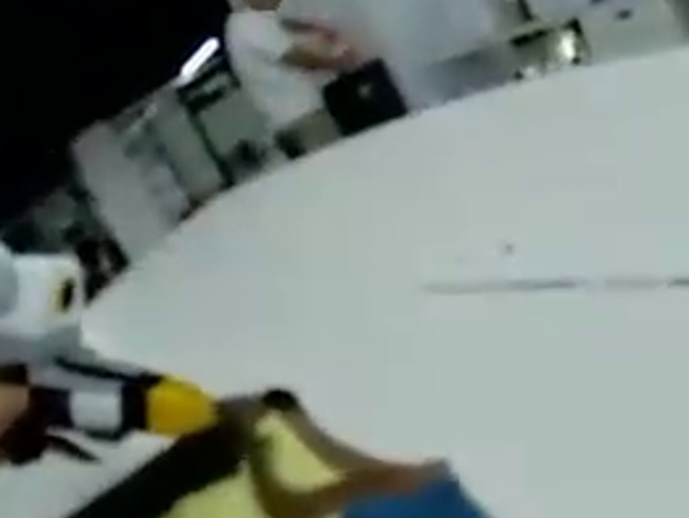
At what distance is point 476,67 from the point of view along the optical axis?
292.0 cm

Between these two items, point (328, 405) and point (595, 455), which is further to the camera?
point (328, 405)

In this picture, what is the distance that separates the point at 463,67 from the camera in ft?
9.404

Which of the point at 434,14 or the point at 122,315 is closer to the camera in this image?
the point at 122,315

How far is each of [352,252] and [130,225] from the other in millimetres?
5621

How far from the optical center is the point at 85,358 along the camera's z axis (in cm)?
37.9

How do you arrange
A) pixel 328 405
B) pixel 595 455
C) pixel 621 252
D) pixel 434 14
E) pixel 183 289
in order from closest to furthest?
pixel 595 455
pixel 621 252
pixel 328 405
pixel 183 289
pixel 434 14

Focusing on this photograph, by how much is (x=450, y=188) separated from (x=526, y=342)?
12.51 inches

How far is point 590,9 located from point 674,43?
1.251ft

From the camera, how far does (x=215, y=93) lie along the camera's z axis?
559.3 cm

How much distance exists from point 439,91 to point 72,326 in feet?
8.776

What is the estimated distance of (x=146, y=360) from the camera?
649 mm

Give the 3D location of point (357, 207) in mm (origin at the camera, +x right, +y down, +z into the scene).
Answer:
(15, -64, 694)

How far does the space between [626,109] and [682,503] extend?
49.2cm

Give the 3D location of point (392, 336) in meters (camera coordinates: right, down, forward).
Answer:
(0.030, 0.049, 0.347)

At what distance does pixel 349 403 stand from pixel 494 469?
11.9 centimetres

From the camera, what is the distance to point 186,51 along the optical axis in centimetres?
541.7

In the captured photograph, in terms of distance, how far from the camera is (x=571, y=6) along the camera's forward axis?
2023 mm

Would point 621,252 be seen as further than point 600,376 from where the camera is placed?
Yes

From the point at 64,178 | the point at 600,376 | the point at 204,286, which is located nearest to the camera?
the point at 600,376

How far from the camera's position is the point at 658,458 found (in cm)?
16.0

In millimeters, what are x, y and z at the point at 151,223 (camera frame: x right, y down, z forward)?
(-2092, -420, 5697)

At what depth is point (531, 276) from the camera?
315 millimetres
